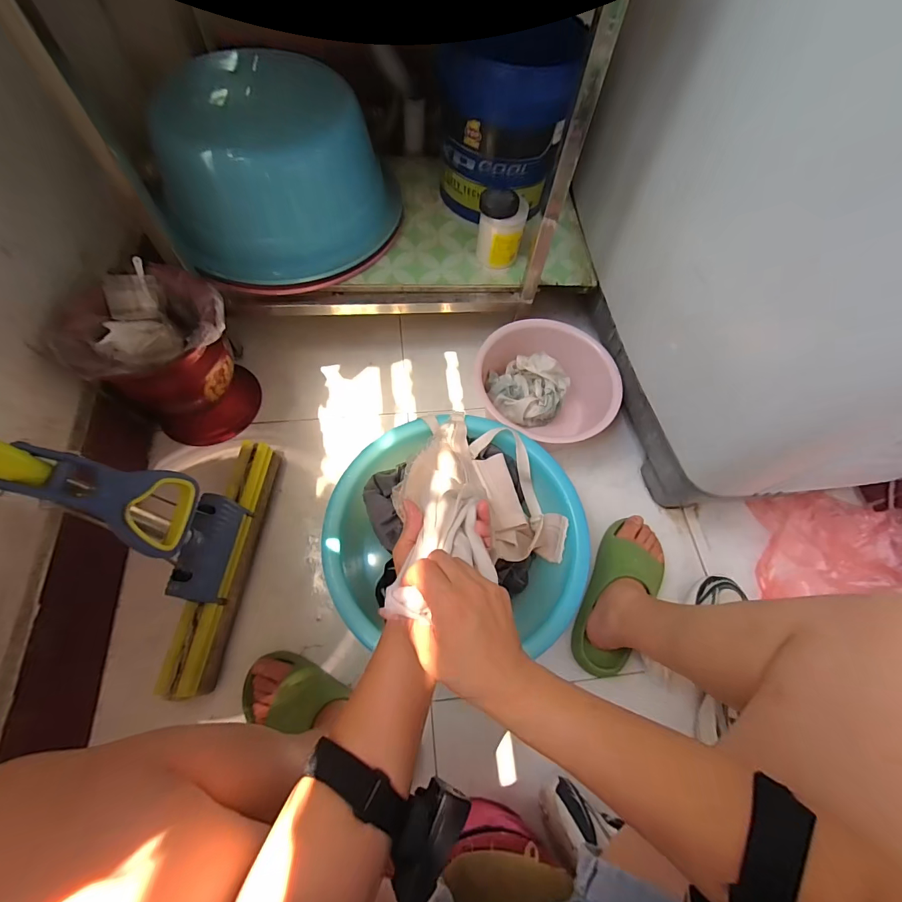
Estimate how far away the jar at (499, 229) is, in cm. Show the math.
Edge pixels: (505, 189), (499, 270)
Physical size: about 14.9 cm
Apparent size = sqrt((505 - 499)^2 + (270 - 189)^2) = 81 px
Focal length: about 400 px
Depth = focal length * physical size / apparent size = 400 * 14.9 / 81 = 73.6 cm
